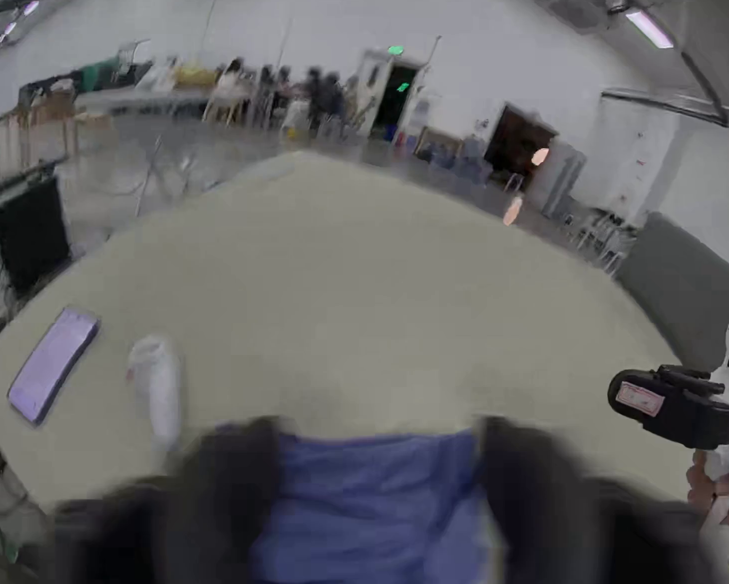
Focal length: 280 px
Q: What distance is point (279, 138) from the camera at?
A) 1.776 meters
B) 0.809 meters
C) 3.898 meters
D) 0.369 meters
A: C
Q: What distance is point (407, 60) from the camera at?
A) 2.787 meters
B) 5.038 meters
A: B
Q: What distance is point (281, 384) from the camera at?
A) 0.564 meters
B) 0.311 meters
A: B
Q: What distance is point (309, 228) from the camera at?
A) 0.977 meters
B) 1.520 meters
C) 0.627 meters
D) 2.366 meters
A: C
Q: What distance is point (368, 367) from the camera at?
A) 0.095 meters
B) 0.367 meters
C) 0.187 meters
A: B
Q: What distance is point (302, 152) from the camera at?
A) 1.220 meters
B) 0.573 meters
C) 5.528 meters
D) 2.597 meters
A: A
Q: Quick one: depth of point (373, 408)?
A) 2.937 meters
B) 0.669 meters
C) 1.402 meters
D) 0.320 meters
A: D
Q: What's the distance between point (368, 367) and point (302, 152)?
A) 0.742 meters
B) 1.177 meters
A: B
